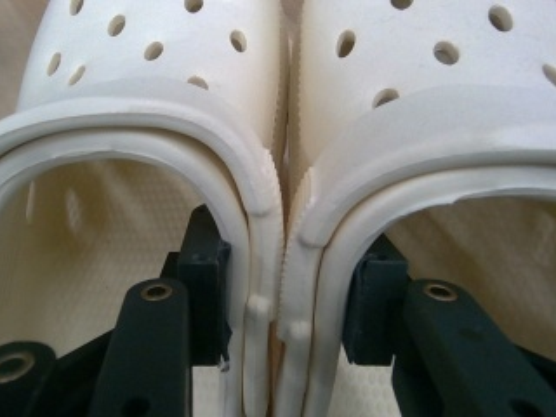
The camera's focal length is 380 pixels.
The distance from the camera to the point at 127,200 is 15.8 cm.
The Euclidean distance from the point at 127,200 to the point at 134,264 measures 2.8 cm.
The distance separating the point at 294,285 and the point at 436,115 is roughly 4.1 cm.
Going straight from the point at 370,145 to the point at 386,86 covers 2.2 cm.
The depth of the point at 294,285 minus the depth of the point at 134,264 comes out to -7.8 cm.
